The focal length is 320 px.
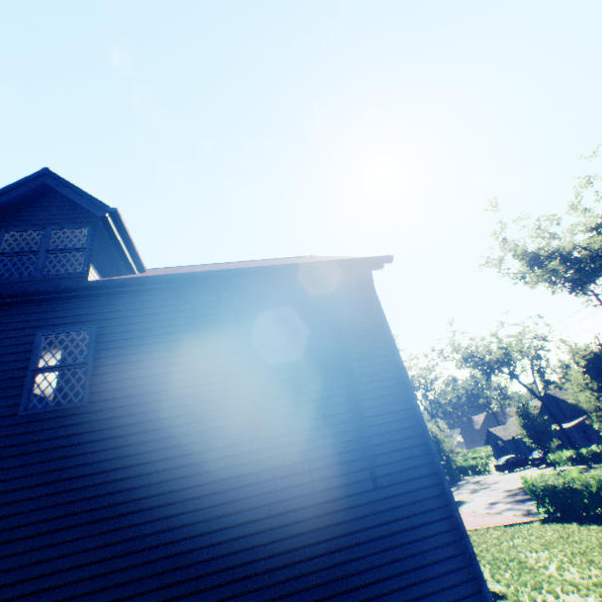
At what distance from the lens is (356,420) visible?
6.06 metres

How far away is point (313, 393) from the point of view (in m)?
6.23

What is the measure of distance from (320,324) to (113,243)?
6.34 meters

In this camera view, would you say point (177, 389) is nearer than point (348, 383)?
Yes

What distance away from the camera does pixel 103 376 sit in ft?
19.4

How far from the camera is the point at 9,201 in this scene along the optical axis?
7.37 m

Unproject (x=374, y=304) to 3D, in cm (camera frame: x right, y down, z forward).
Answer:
(175, 11, 752)

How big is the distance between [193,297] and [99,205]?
10.7 feet

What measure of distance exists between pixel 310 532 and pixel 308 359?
9.57 ft

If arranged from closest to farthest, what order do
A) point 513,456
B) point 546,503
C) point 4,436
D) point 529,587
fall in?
1. point 4,436
2. point 529,587
3. point 546,503
4. point 513,456

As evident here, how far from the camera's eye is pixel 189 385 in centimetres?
601

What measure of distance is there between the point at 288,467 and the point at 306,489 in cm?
47

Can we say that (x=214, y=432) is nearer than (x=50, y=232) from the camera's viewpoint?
Yes

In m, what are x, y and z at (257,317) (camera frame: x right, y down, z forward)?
(-0.95, 0.38, 6.94)

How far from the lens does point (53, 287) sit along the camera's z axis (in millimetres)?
6238

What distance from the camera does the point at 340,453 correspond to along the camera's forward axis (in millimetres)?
5729

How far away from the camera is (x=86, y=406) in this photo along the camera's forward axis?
560 centimetres

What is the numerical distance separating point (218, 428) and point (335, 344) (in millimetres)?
2846

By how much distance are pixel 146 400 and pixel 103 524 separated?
1.85 m

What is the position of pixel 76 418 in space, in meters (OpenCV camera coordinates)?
(-3.87, 2.04, 5.48)

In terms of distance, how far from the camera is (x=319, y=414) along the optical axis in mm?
6036

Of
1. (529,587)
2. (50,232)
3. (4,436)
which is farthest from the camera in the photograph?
(50,232)

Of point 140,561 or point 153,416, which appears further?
point 153,416
